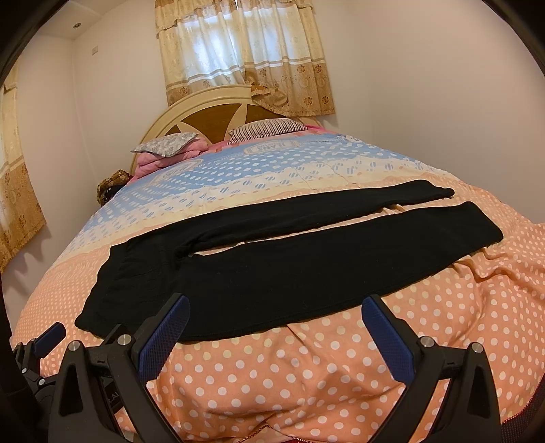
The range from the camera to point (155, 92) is 55.3 in.
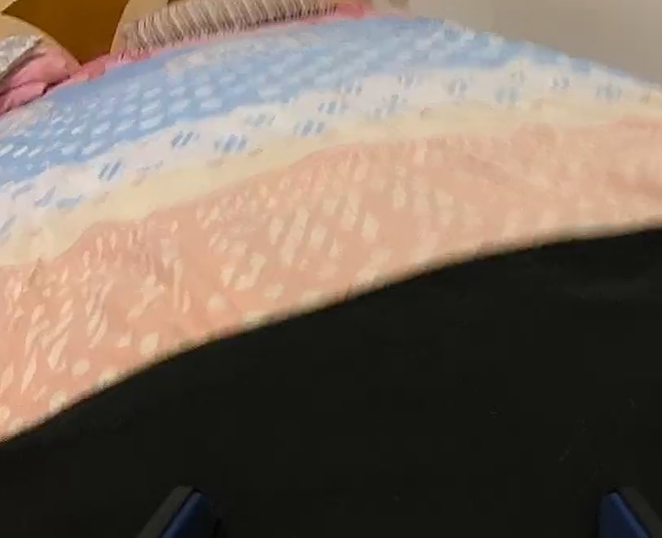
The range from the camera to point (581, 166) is 12.0 in.
